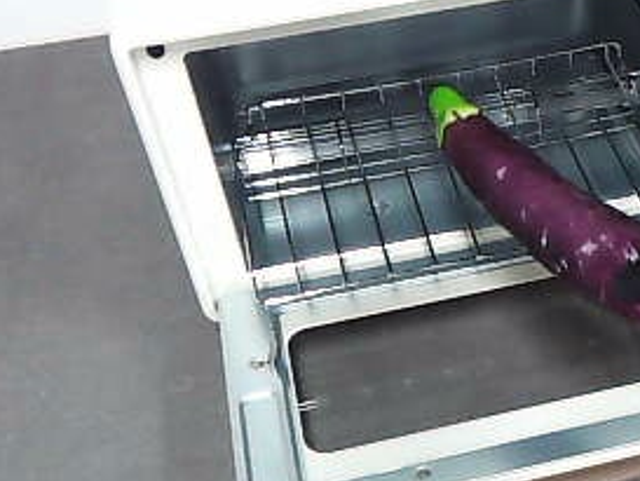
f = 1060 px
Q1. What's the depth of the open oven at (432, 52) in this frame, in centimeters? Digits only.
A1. 71.1

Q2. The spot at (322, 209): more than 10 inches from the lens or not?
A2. yes

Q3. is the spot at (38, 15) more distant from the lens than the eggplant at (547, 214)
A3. yes

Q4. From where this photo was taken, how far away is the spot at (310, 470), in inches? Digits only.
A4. 19.4

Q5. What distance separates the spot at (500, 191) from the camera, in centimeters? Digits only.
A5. 52.9

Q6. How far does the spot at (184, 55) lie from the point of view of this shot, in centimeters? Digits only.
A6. 49.0

